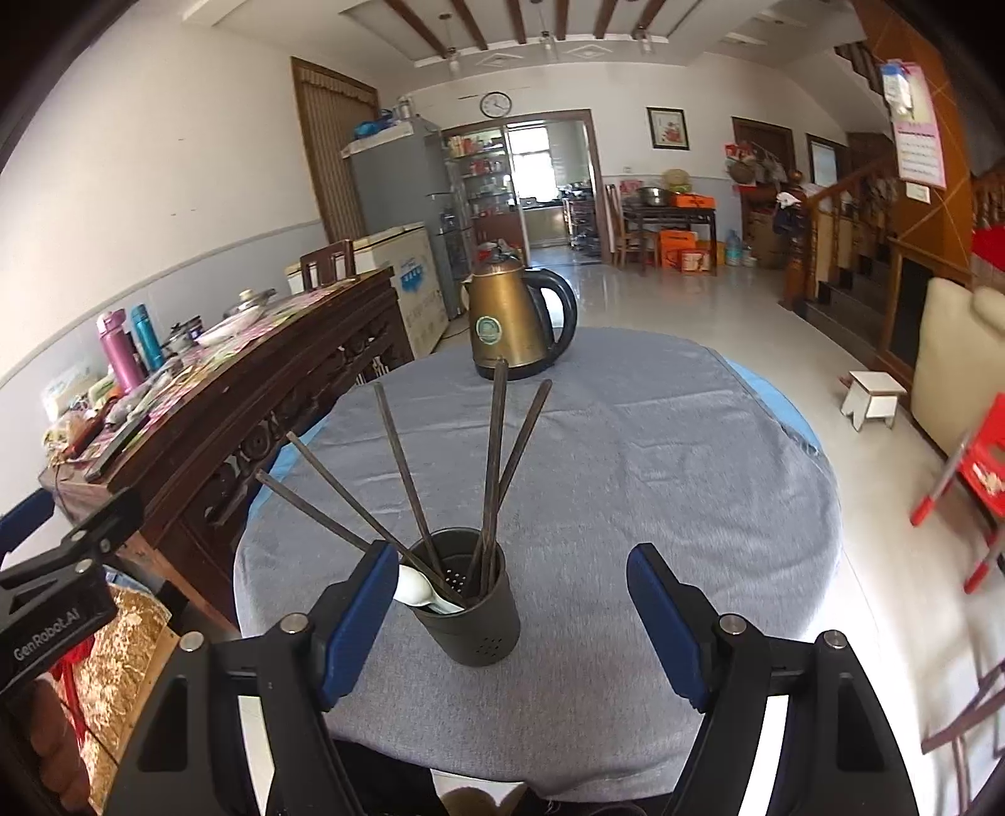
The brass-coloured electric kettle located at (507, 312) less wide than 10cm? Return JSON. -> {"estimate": false}
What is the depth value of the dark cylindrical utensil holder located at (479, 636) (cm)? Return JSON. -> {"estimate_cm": 25.8}
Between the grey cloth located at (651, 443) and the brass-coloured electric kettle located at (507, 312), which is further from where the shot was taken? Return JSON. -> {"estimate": "brass-coloured electric kettle"}
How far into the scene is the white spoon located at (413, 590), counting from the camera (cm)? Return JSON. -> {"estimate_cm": 24.1}
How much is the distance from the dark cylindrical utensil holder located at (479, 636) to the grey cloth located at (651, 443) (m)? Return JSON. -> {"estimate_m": 0.343}
